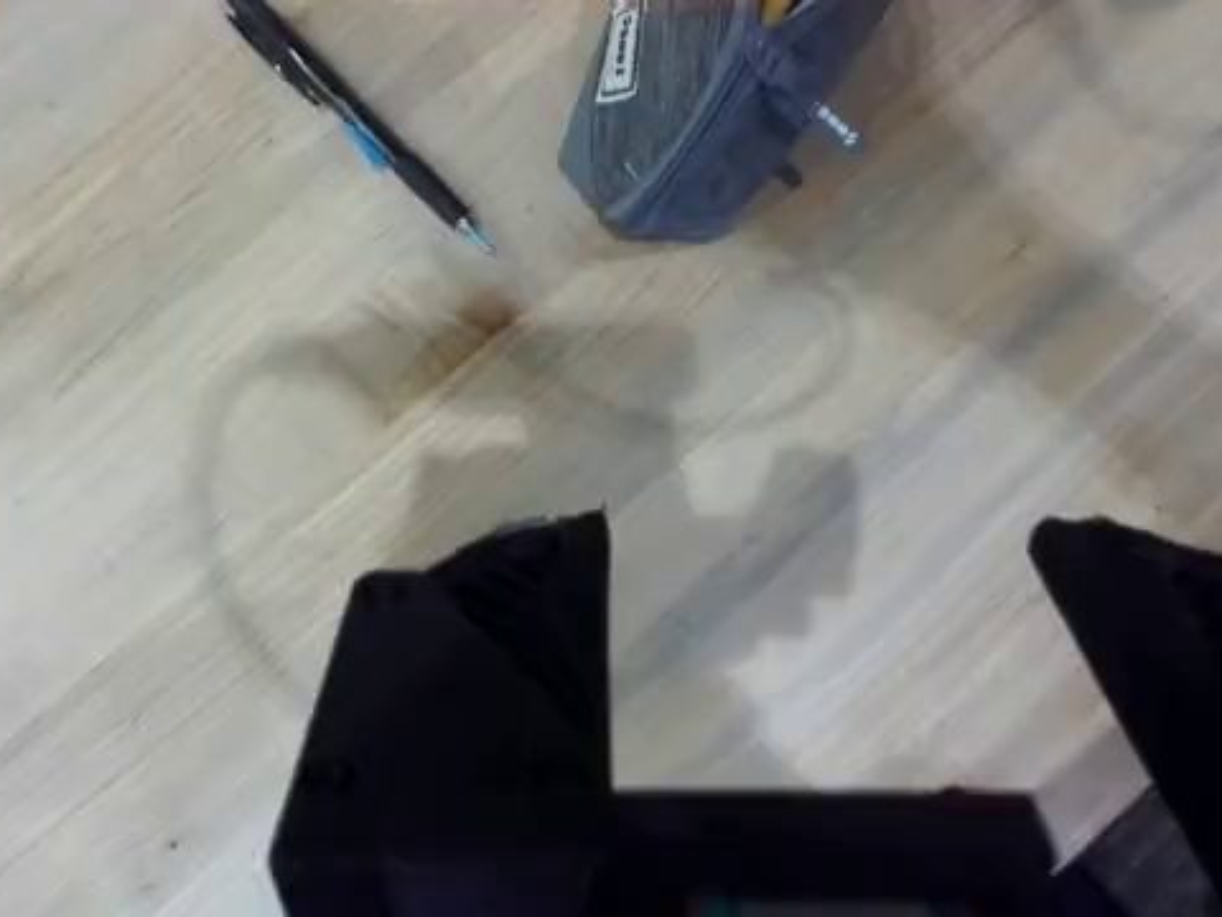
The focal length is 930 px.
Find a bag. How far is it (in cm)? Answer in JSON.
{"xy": [709, 115], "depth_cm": 31.6}
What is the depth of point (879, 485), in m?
0.417
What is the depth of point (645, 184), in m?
0.335
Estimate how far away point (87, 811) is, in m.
0.375
